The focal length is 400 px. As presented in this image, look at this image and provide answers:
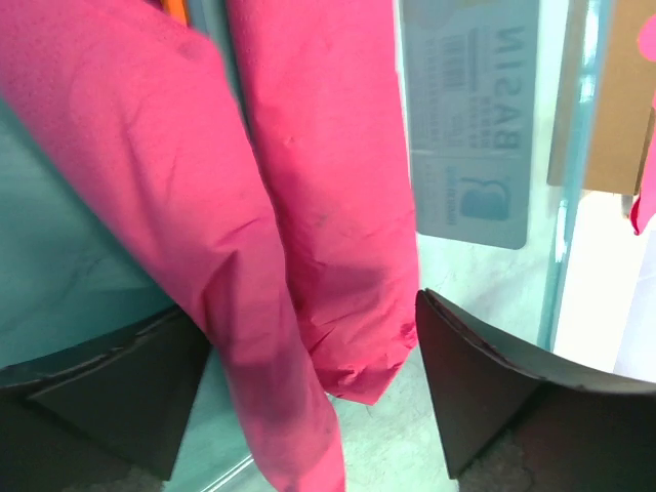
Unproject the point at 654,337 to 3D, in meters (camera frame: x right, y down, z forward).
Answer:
(0.586, 0.155, 0.710)

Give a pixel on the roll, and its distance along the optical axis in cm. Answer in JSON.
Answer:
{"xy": [328, 205], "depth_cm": 14.4}

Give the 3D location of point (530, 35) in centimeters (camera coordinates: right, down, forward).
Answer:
(6.2, -6.5, 12.1)

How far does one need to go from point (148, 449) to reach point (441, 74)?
0.480 feet

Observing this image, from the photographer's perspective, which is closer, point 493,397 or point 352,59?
point 493,397

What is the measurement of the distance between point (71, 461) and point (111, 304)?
66mm

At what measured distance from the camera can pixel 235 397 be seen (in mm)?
127

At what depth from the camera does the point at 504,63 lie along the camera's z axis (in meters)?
0.127

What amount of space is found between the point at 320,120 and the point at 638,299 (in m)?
0.823

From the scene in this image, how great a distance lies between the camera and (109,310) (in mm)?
130

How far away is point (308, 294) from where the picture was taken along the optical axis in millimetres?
160

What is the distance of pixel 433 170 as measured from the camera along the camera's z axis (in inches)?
6.28

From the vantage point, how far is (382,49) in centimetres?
13.5

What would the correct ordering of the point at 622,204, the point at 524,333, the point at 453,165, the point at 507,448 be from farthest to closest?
the point at 622,204 > the point at 524,333 > the point at 453,165 > the point at 507,448

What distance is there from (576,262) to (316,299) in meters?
0.385

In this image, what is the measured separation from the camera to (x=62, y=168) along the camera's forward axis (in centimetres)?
9.1

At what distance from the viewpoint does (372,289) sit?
16.3 centimetres
